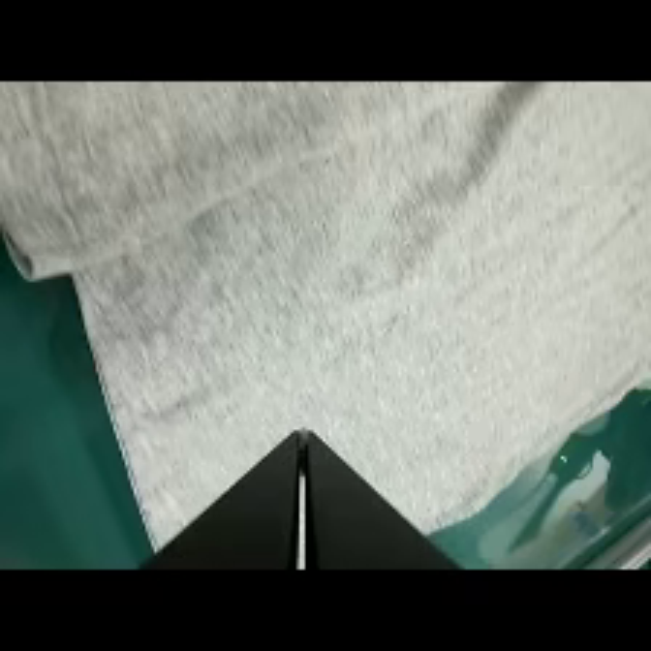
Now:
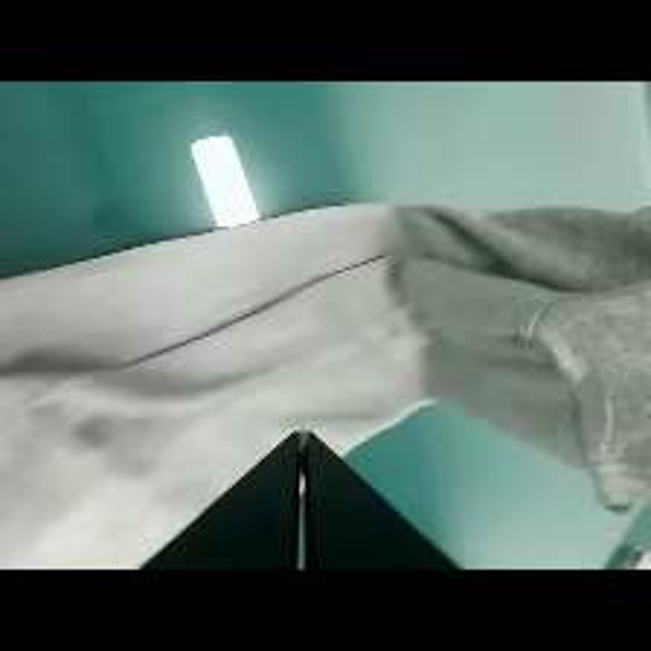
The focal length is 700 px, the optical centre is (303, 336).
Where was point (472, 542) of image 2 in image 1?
out of view
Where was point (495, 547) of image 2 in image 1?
out of view
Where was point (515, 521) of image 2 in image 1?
out of view
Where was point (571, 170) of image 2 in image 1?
out of view
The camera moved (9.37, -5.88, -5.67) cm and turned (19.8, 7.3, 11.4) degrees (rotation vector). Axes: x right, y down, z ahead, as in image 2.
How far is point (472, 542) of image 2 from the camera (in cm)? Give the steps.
Same point in image 1: out of view, so can't triangulate
Estimated depth ≈ 52.4 cm
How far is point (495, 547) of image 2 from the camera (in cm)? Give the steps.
Same point in image 1: out of view, so can't triangulate
Estimated depth ≈ 54.4 cm
